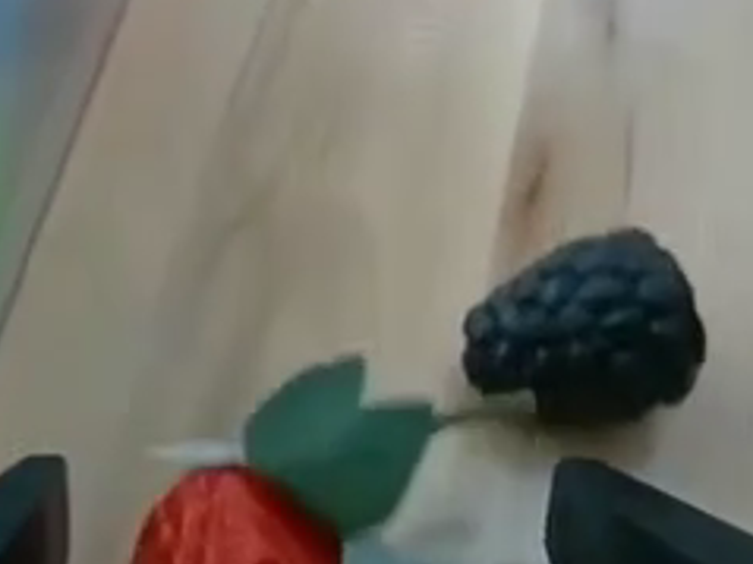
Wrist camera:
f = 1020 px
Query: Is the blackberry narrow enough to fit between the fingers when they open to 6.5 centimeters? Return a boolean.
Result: true
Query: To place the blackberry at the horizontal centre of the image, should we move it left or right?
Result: left
